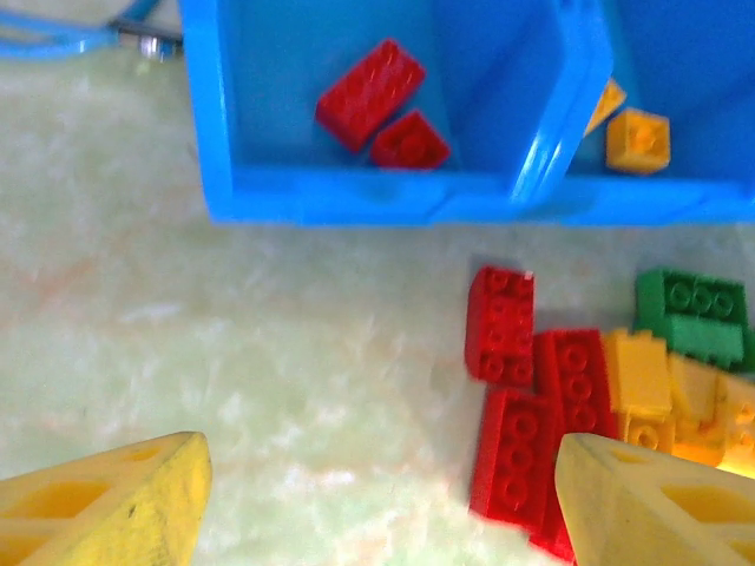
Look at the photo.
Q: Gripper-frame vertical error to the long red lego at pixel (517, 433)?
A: 112 mm down in the tool frame.
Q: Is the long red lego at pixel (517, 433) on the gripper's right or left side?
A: Right!
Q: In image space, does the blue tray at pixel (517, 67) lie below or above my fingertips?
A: In the photo, the blue tray at pixel (517, 67) is above the fingertips.
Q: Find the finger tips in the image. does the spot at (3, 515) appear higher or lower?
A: The spot at (3, 515) is lower in the image.
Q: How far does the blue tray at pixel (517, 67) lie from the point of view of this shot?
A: The depth is 218 mm.
